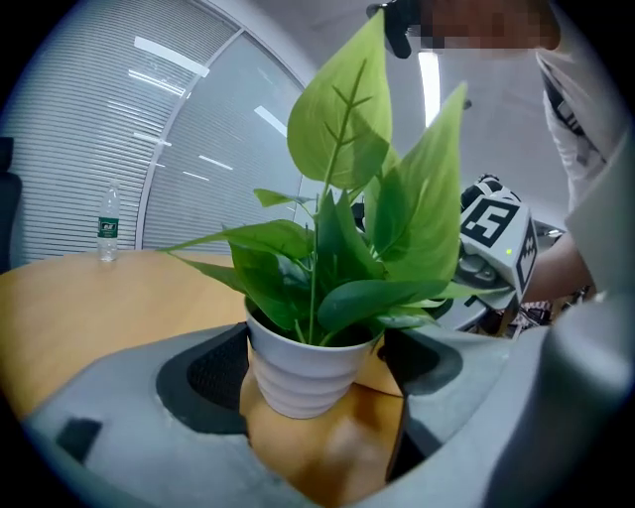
The picture puts the surface at (x=193, y=277) at a depth of 328 mm.
From where the picture was taken, the surface at (x=232, y=175) is about 799 mm away.
The depth of the surface at (x=283, y=115) is 975 mm.
Of the surface at (x=193, y=290) and the surface at (x=270, y=138), the one nearer the lens is the surface at (x=193, y=290).
Measured point to point, the surface at (x=283, y=115) and the surface at (x=228, y=201) are 883 mm apart.
